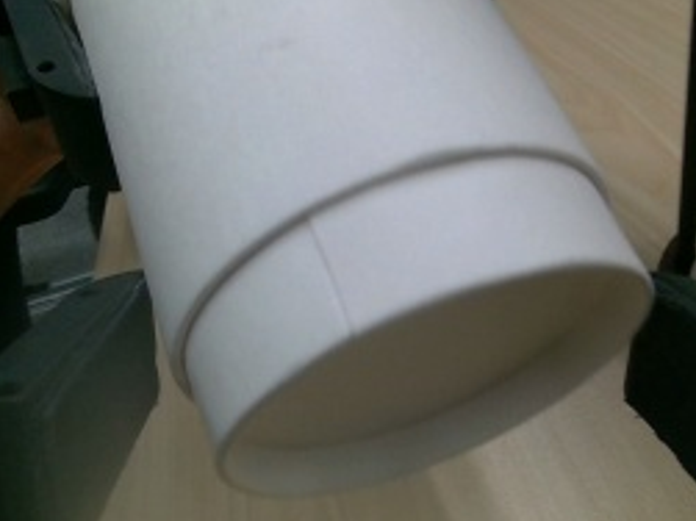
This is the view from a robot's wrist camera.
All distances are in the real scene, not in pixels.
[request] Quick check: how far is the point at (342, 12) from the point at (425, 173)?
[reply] 2.1 cm
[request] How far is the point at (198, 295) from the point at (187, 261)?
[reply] 0.4 cm
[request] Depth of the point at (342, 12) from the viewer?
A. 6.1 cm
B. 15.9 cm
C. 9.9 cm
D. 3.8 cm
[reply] A.
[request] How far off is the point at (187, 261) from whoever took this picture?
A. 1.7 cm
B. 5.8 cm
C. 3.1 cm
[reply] B.
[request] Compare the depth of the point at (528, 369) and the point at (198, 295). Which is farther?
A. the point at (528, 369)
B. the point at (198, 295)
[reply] A.
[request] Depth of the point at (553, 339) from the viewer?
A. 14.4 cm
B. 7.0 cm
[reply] B.
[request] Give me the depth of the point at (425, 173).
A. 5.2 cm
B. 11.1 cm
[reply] A.
